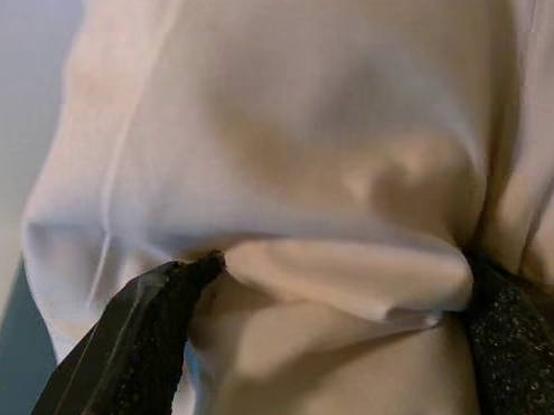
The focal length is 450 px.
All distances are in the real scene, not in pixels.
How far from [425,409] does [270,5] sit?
79 mm

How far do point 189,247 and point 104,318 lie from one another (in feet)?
0.073

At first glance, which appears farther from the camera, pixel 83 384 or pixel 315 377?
pixel 315 377

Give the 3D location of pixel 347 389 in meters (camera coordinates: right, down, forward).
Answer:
(0.014, 0.035, 0.086)

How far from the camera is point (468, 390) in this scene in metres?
0.084

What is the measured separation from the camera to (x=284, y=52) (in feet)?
0.257

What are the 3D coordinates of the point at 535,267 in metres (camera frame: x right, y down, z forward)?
(0.052, 0.012, 0.090)

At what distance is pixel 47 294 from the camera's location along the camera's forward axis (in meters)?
0.109

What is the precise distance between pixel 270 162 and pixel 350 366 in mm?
43

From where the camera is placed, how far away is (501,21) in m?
0.081

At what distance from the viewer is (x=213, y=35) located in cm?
8.0

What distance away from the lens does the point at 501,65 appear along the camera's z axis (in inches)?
3.28

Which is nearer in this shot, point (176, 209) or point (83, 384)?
point (83, 384)

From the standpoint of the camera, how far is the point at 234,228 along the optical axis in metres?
0.089

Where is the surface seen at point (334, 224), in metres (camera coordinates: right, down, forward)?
(0.011, 0.003, 0.083)

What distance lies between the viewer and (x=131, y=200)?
0.296ft

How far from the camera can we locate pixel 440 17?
0.082 metres

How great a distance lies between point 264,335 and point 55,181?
0.055 m

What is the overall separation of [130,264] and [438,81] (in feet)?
0.245

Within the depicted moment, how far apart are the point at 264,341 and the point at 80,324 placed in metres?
0.052
